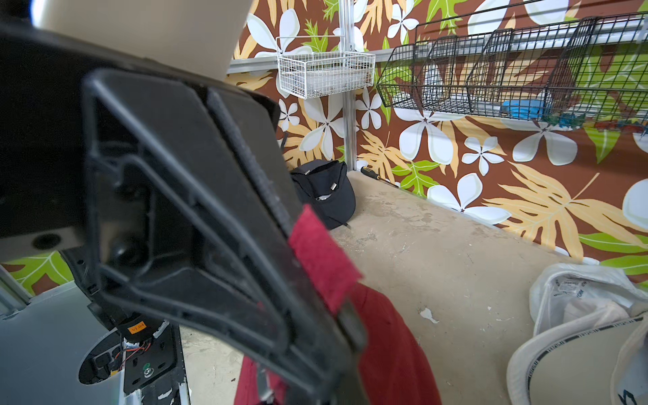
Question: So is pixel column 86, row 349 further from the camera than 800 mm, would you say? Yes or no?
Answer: No

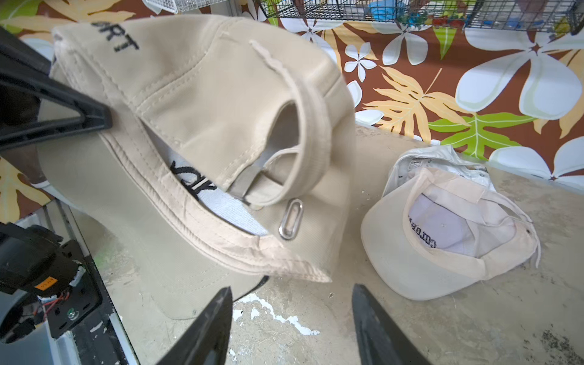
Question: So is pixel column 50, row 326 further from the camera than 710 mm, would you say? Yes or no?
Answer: No

